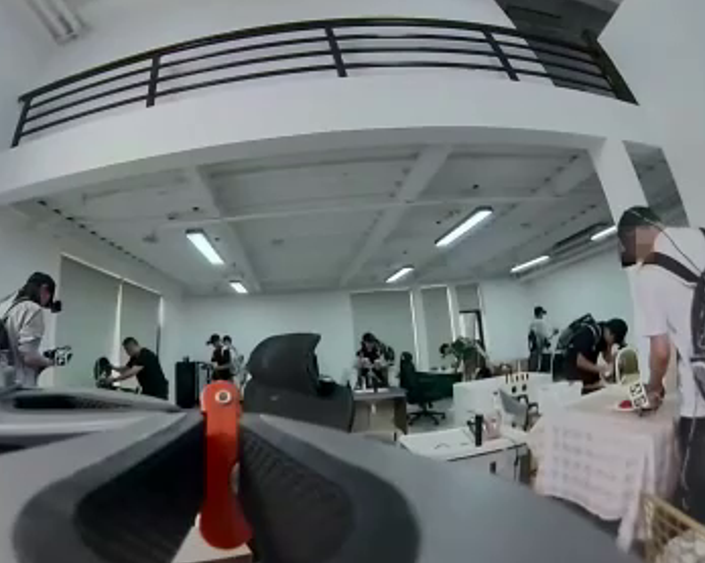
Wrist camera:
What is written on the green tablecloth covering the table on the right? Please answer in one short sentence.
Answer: The tablecloth on the right is white or pale, not green, and no writing is discernible on it.
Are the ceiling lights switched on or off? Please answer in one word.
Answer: On
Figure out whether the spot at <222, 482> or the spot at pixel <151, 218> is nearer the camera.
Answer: The spot at <222, 482>, I think.
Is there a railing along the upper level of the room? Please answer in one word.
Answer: Yes
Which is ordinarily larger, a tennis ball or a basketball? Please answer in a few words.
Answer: A basketball is larger.
